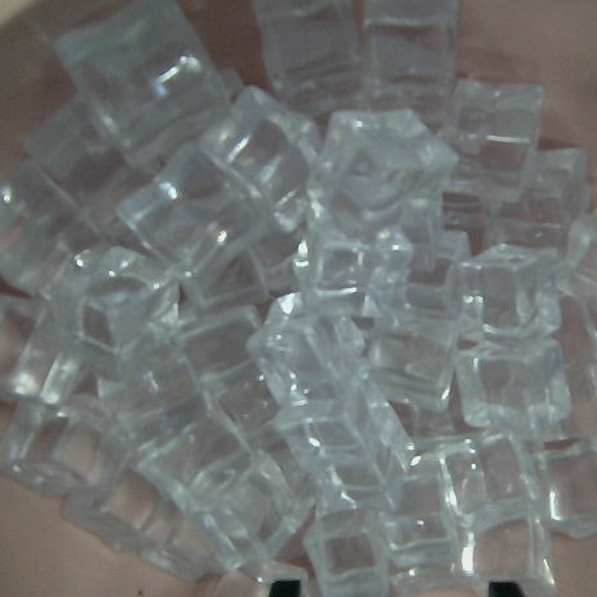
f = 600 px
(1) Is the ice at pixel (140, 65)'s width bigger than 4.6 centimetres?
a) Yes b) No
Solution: b)
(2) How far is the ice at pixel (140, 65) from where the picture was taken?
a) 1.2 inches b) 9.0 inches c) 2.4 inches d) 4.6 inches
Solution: d)
